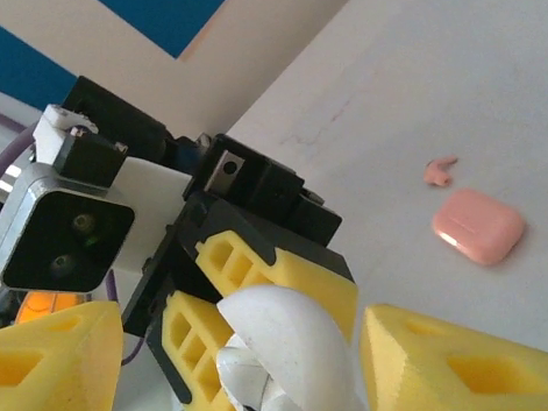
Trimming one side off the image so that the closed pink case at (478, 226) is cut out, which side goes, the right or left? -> Right.
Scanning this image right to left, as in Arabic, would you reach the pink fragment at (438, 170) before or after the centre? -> Before.
